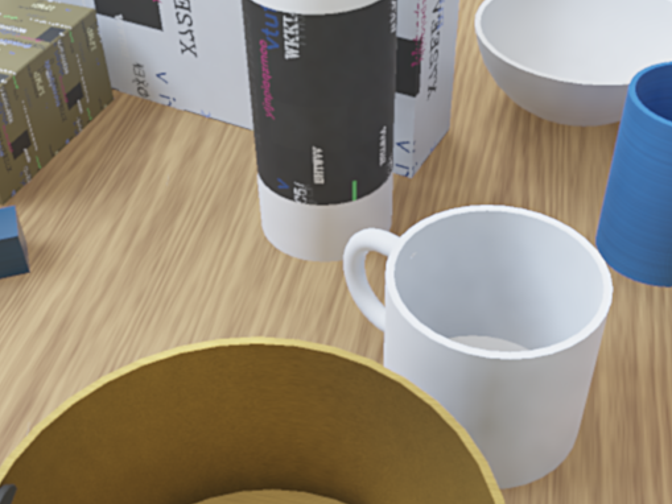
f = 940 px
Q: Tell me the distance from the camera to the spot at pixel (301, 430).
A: 380 millimeters
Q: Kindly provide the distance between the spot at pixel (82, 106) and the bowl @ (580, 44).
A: 345 millimeters
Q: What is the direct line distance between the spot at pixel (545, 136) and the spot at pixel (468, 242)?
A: 205 millimeters
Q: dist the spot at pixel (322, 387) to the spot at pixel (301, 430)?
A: 31 millimeters
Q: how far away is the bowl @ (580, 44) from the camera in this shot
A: 668 millimeters
